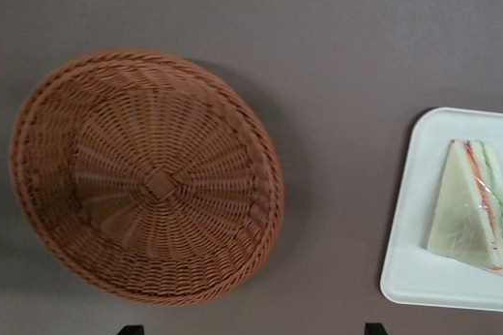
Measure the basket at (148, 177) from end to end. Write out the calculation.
True size: about 29.1 cm
Endpoints: (48, 77), (248, 277)
Apparent size = sqrt((248 - 48)^2 + (277 - 77)^2) = 283 px
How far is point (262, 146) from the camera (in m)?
0.39
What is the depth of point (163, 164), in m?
0.43
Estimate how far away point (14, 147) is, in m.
0.39
